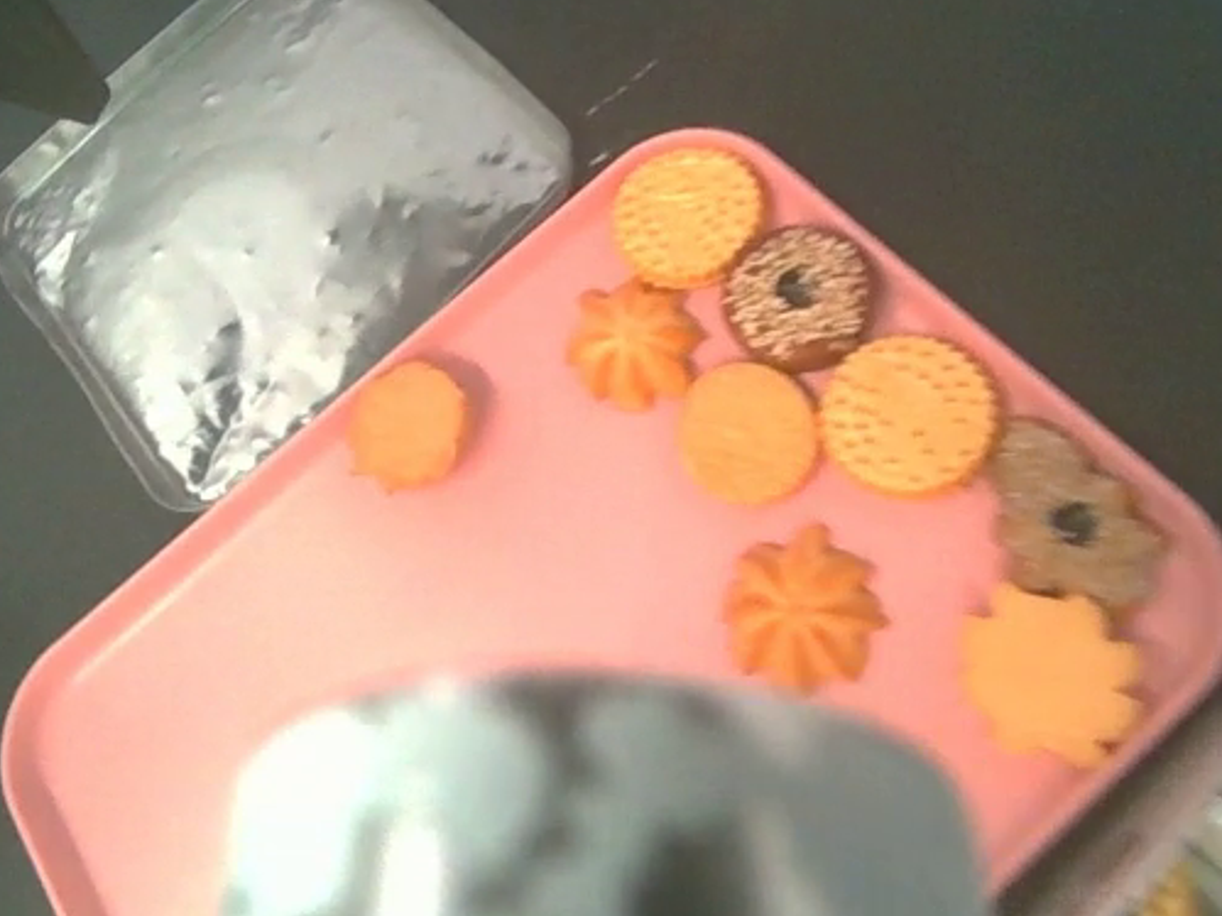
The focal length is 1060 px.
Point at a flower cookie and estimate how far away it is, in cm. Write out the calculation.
Location: (804, 608)
Endpoints: (781, 543), (824, 687)
Span in pixels = √((824 − 781)² + (687 − 543)²) = 150 px
True span ≈ 3.8 cm
Distance = focal length × true span / span in pixels = 1060 × 3.8 / 150 = 26.9 cm
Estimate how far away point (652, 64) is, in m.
0.377
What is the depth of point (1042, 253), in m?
0.315
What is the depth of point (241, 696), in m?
0.321
